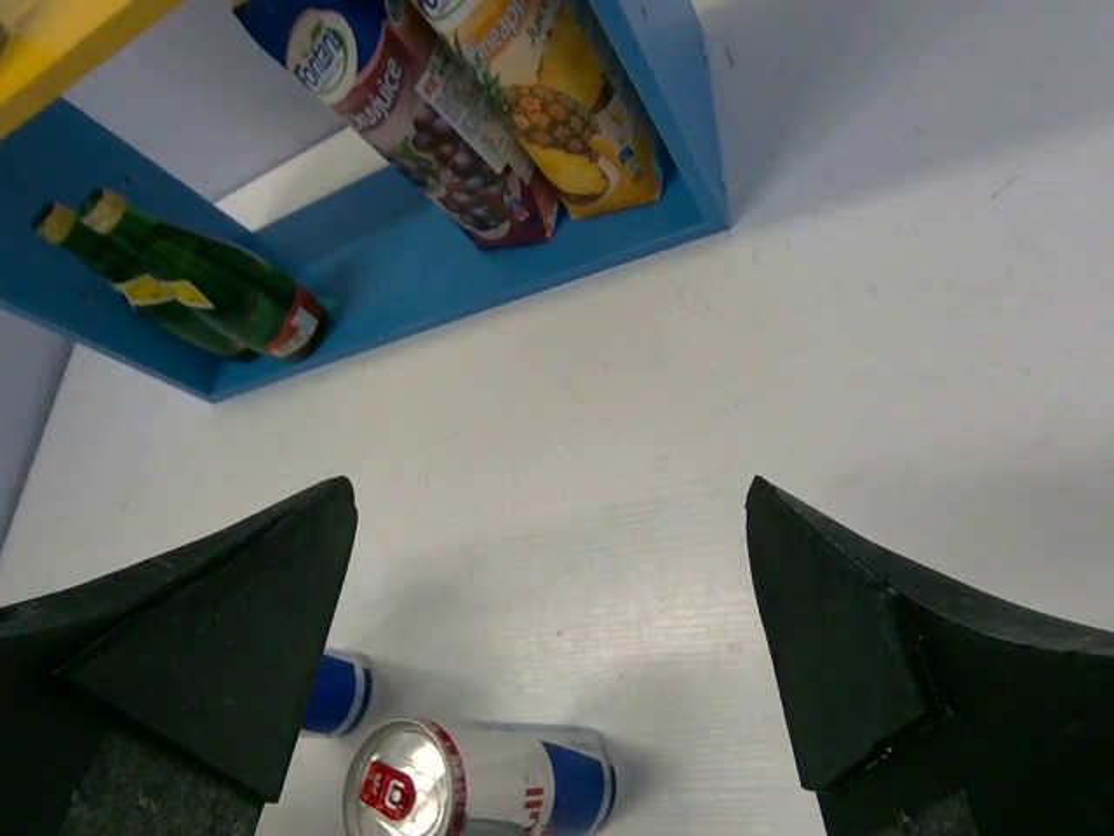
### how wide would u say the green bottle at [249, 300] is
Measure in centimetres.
5.3 centimetres

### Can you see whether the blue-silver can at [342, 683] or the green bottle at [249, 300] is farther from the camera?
The green bottle

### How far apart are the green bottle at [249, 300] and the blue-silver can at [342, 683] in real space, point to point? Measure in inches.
11.7 inches

